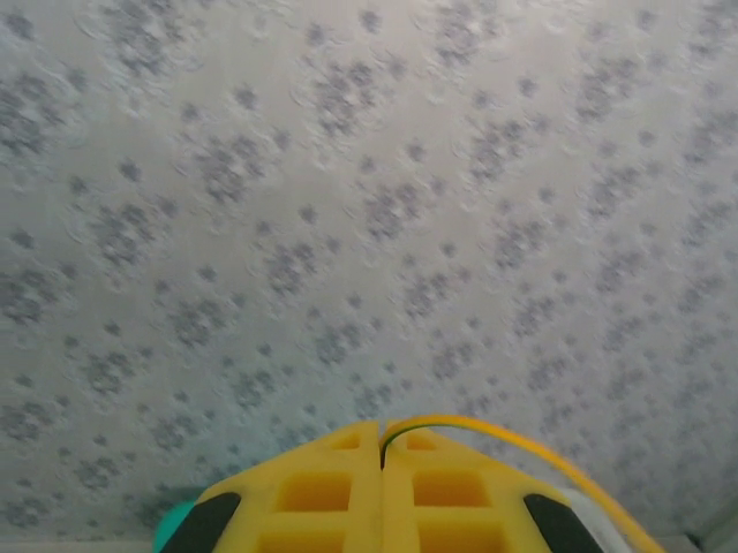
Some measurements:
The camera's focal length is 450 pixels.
> how far away is point (x=367, y=353) from the camera in this shot
It's 40.6 cm away.
> What depth does the camera see point (x=399, y=508) at?
Close to 6.0 cm.
> Depth estimate for point (x=242, y=61), please.
It's 26.2 cm away.
> Distance of point (x=6, y=339) from the lens?
Roughly 32.7 cm from the viewpoint.
> Check which of point (x=539, y=67) and point (x=644, y=287) is farther from the camera.
point (x=644, y=287)
> From the camera, how far is point (x=436, y=114)?
Maybe 30.2 cm.
